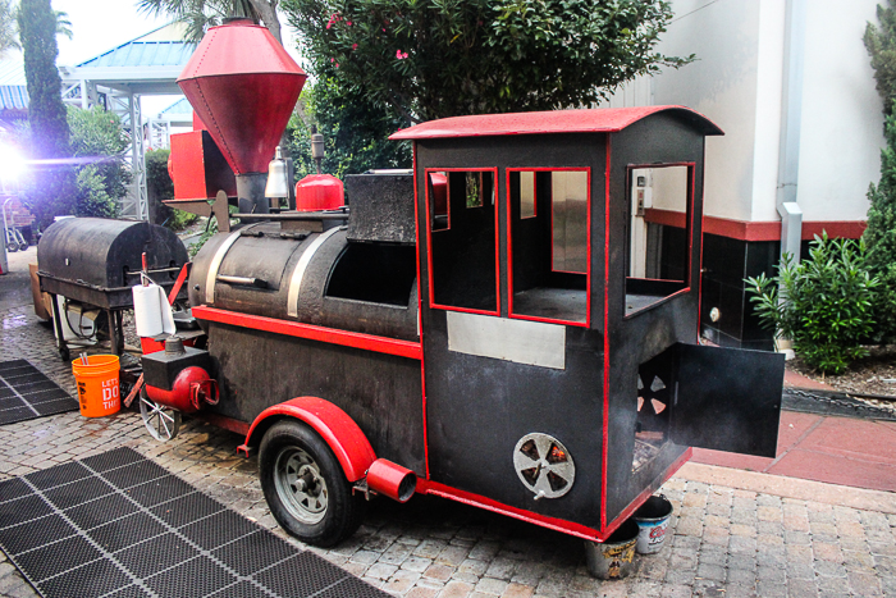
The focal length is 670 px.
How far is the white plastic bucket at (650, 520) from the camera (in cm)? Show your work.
Edge pixels: (658, 494), (641, 554)
True size ~ 37.3 cm
Size in pixels = sqrt((658 - 641)**2 + (554 - 494)**2) = 62 px
Distance from the camera = focal length * true size / size in pixels = 670 * 37.3 / 62 = 403.1 cm
